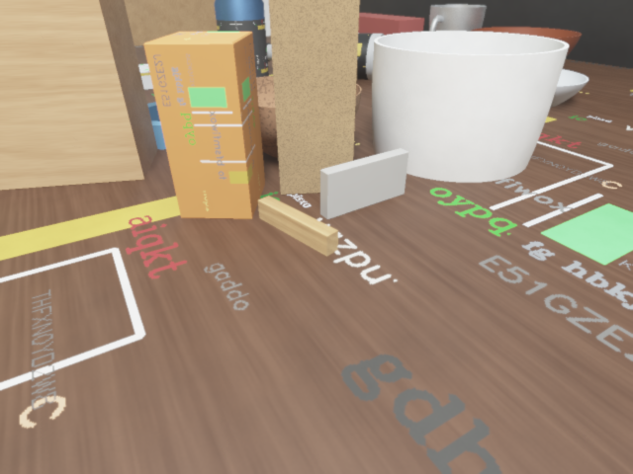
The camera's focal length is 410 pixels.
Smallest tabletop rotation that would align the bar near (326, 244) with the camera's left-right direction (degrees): 46
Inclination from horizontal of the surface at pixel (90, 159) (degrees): 90
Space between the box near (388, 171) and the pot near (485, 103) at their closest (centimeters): 3.1
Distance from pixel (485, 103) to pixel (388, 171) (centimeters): 8.6
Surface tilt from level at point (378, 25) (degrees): 90
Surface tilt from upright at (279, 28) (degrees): 0
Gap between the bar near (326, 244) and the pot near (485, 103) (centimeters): 12.5
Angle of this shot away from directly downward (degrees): 58
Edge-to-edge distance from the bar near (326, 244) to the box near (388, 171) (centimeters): 2.2
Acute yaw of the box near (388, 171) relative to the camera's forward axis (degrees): 57
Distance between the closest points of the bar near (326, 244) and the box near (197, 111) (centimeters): 0.5
